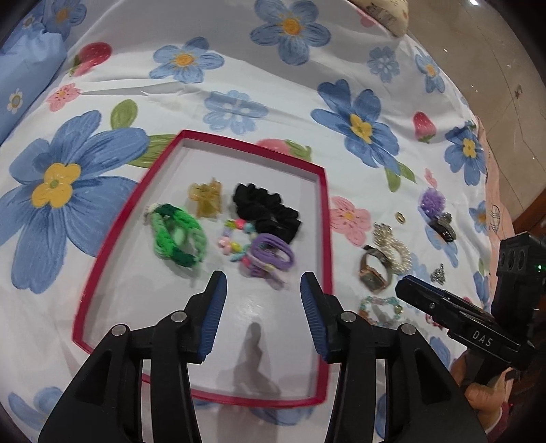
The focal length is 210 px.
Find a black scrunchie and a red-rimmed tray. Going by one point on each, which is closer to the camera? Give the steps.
Black scrunchie: at (260, 207), depth ≈ 22.5 cm
Red-rimmed tray: at (262, 362), depth ≈ 15.7 cm
Compare the depths: 15.7 < 22.5
Answer: red-rimmed tray
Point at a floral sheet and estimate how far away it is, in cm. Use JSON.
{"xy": [310, 80], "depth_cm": 38.7}
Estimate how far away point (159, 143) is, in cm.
25.6
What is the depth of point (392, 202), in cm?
34.1
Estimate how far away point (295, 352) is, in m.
0.17
